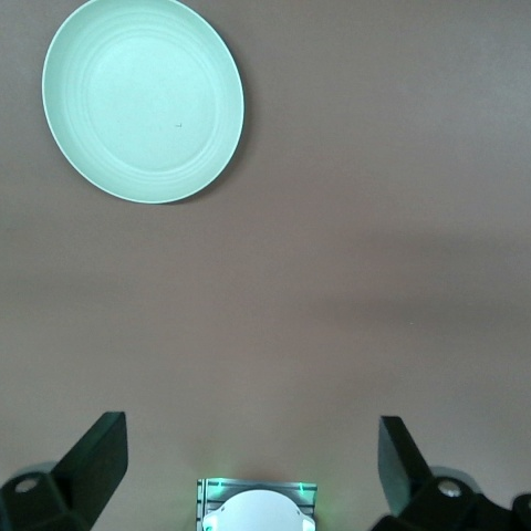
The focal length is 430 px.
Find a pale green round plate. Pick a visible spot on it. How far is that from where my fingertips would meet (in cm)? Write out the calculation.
Where the fingertips would meet: pixel (256, 423), depth ≈ 16.4 cm
Pale green round plate: pixel (143, 87), depth ≈ 49.8 cm
Forward = object depth - fingertip depth = 49.8 - 16.4 = 33.4 cm
Right of the fingertips ≈ -15.5 cm
Down from the fingertips ≈ -27.0 cm
Straight-line distance = √(forward² + right² + down²) = √(33.4² + (-15.5)² + (-27.0)²) = 45.7 cm
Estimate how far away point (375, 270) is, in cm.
58.3
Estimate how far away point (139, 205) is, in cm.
54.6
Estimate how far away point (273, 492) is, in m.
0.69
